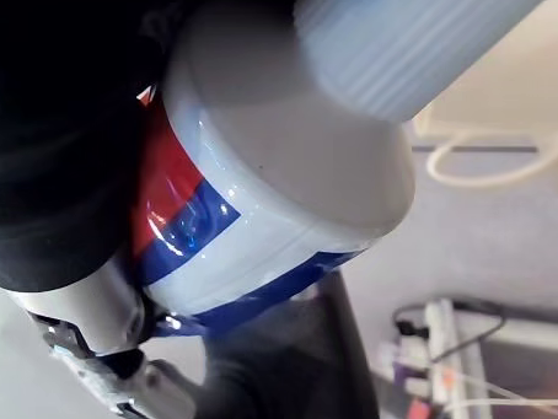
closer: the spot at 449,355 or the spot at 231,26: The spot at 231,26
the spot at 402,397 distance to camera: 881 millimetres
distance camera to the spot at 43,210: 67 millimetres
